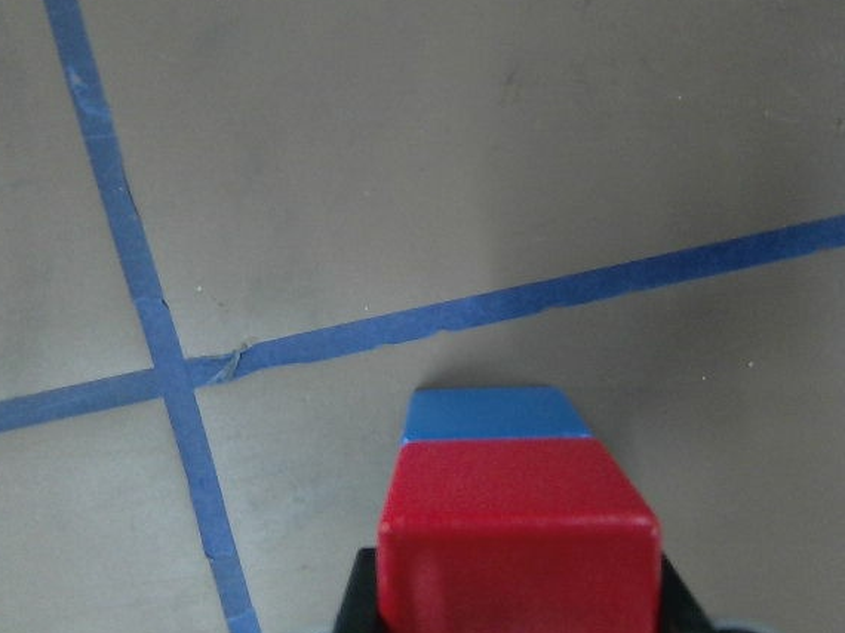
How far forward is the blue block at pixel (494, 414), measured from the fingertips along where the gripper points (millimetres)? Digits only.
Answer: 34
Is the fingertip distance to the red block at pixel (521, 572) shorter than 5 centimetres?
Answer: yes
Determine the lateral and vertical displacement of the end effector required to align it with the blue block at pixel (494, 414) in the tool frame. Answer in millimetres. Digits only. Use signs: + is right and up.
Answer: [-1, 32]
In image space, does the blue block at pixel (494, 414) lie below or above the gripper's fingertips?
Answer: above
